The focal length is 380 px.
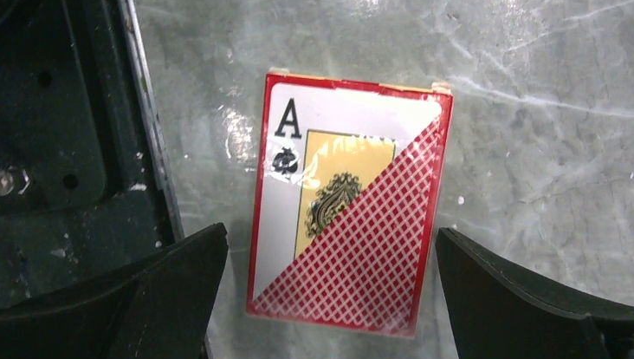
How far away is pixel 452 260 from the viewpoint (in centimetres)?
12.4

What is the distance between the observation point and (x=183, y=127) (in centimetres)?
16.0

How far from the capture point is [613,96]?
0.14 meters

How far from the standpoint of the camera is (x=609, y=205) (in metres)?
0.14

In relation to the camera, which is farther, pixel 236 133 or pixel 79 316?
pixel 236 133

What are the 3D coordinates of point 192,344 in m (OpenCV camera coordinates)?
(-0.039, 0.052, 0.120)

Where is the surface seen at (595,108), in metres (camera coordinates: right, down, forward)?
(0.109, -0.028, 0.140)

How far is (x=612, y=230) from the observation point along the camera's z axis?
143mm

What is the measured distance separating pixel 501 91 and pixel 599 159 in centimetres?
4.8

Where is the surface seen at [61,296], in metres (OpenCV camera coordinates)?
(-0.054, 0.025, 0.083)

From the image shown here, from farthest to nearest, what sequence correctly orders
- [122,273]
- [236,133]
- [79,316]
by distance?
[236,133], [122,273], [79,316]

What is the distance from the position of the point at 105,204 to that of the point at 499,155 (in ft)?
0.54

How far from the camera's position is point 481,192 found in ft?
0.49

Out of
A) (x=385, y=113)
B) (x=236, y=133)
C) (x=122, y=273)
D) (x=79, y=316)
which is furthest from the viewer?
(x=236, y=133)

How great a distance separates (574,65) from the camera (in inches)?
5.47

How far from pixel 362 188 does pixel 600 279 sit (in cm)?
11.0

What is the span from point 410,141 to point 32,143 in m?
0.15

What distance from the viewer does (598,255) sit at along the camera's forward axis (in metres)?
0.14

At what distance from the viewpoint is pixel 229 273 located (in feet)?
0.54

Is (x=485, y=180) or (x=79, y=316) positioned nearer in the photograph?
(x=79, y=316)

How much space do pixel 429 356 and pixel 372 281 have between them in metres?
0.05

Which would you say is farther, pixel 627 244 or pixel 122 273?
pixel 627 244

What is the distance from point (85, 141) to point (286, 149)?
84mm
